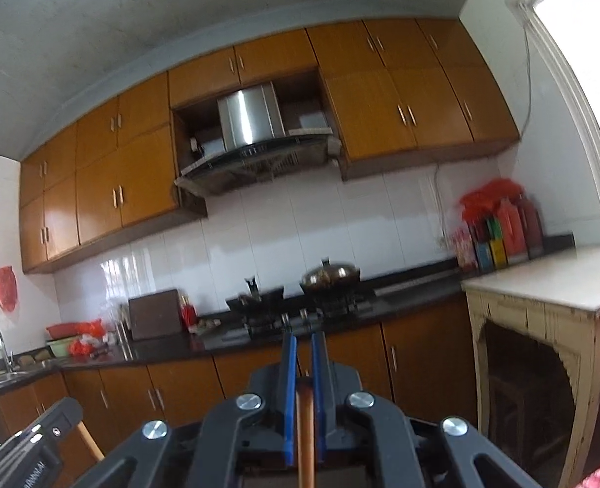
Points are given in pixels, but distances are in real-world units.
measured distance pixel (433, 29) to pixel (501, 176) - 1.1 m
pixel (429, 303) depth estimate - 1.1 m
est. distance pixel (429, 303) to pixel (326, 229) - 0.8 m
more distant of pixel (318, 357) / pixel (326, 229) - pixel (326, 229)
